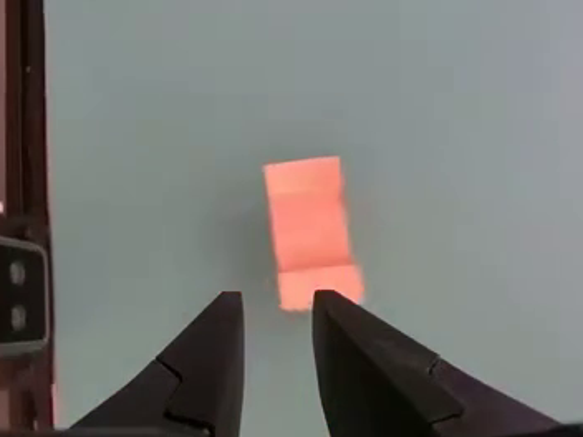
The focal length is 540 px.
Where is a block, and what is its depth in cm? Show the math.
Position in the image: (307, 232)
Edge pixels: (272, 238), (348, 228)
Apparent span = sqrt((348 - 272)^2 + (238 - 228)^2) = 77 px
Actual span ≈ 3.1 cm
Distance = focal length * actual span / apparent span = 540 * 3.1 / 77 = 21.7 cm
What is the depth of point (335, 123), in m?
0.247
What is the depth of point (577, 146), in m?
0.236
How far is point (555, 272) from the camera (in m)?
0.228
